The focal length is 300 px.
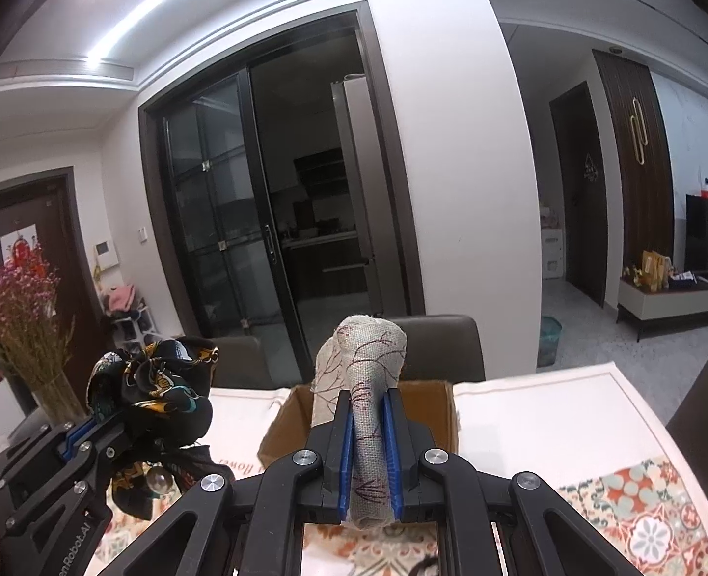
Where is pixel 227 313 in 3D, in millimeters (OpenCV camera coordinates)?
(-823, 152, 1837)

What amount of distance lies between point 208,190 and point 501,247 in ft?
5.301

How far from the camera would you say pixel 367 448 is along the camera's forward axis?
0.091 metres

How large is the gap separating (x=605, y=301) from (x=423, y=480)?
9.877 feet

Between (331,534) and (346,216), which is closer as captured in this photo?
(331,534)

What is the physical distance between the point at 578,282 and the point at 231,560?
3.543 m

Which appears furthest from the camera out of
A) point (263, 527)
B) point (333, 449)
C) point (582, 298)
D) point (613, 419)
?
point (582, 298)

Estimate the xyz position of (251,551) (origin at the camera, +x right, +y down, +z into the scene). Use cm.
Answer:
(-2.2, 5.1, 4.0)

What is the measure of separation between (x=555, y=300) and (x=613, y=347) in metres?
1.017

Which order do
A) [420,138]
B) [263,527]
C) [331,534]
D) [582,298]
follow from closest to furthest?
[263,527], [331,534], [420,138], [582,298]

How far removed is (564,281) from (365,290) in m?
2.376

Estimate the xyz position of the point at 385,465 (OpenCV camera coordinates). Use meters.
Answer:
(0.010, 0.059, 0.089)

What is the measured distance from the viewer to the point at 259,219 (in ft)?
5.105

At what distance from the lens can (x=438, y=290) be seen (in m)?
1.388

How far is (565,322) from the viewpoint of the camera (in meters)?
2.066

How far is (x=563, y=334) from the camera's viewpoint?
1891mm

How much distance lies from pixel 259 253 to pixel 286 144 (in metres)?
2.293

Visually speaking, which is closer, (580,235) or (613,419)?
(613,419)

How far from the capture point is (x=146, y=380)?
4.40 inches

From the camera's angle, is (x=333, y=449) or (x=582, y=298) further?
(x=582, y=298)

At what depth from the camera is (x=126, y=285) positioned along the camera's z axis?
5.628ft

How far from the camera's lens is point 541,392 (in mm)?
496

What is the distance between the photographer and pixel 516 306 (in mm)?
1318
